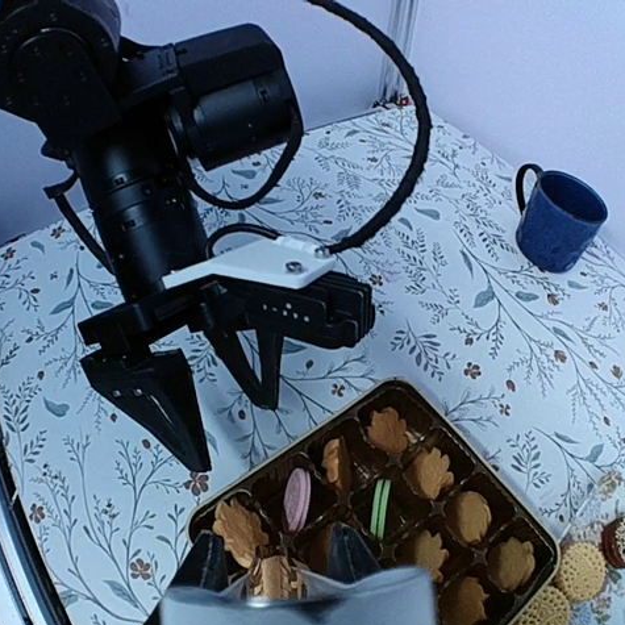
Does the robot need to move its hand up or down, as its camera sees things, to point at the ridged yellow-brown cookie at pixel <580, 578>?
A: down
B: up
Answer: A
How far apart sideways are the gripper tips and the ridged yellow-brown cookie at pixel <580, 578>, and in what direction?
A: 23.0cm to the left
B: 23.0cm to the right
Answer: B
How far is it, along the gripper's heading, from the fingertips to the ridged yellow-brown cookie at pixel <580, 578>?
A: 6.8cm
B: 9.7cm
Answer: A
